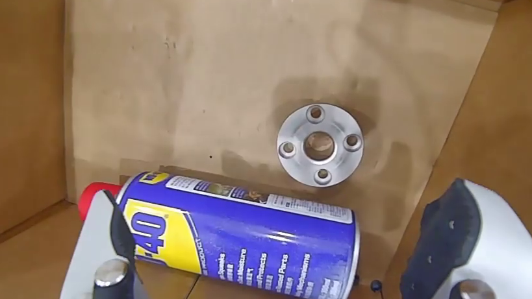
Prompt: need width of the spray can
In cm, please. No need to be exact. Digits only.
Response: 6

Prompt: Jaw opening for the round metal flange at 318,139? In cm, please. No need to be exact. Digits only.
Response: 6

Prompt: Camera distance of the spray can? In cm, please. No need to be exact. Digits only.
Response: 19

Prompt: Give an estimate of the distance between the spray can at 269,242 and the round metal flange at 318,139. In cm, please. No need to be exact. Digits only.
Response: 8

